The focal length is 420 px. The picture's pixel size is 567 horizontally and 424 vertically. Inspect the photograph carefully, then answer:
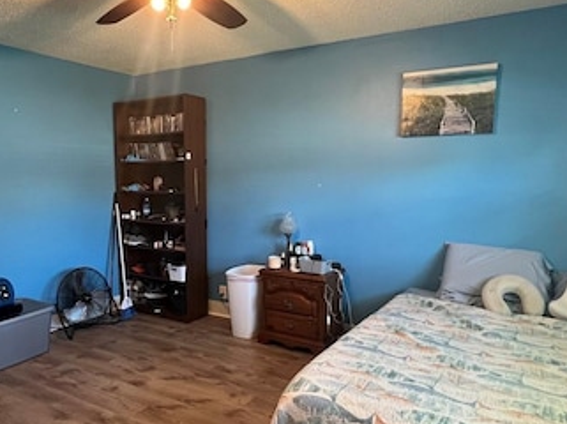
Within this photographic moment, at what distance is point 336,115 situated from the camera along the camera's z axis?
3.48 m

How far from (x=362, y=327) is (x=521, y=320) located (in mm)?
920

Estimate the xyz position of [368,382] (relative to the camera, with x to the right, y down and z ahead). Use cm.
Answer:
(32, 68, 166)

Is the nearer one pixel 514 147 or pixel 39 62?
pixel 514 147

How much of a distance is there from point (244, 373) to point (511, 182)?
7.25 feet

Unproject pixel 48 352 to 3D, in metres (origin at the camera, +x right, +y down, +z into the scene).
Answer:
(-1.84, 1.11, 3.09)

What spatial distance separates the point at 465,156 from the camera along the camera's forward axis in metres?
3.05

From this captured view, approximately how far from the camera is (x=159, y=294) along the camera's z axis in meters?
4.12

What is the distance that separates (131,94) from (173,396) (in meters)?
3.14

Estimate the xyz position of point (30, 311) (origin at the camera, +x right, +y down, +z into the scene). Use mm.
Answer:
(-1904, 757, 2974)

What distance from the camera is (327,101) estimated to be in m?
3.51

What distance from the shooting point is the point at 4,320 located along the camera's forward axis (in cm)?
280

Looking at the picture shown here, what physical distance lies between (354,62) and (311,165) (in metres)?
0.85

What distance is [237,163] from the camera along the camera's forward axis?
393 centimetres

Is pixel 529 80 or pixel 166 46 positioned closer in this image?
pixel 529 80

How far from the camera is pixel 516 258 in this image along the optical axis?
2.82m

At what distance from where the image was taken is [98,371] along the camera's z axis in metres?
2.82

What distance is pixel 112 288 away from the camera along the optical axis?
163 inches

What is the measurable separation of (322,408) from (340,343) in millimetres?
529

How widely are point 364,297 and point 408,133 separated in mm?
1309
